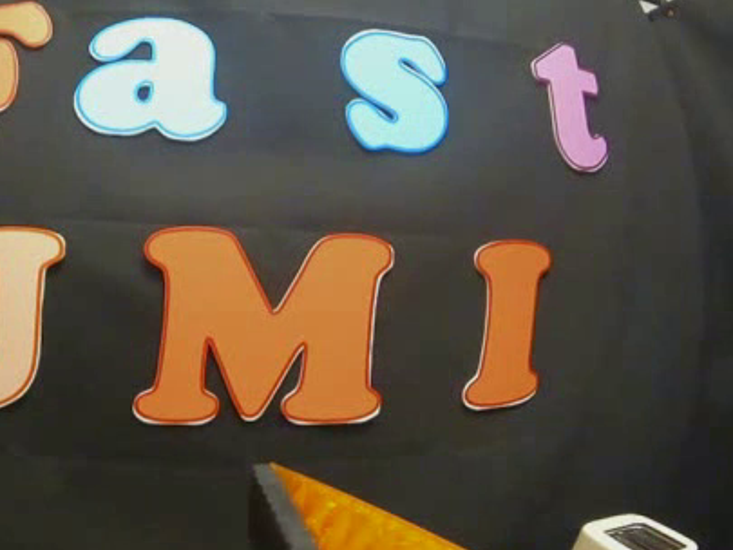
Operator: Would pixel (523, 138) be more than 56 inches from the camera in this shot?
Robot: no
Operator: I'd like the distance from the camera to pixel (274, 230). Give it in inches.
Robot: 32.8
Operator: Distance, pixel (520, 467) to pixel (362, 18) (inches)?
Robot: 35.2
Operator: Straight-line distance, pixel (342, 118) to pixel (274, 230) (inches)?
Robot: 9.3
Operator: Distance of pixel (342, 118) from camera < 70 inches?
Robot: yes
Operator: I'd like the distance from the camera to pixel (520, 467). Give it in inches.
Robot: 35.8
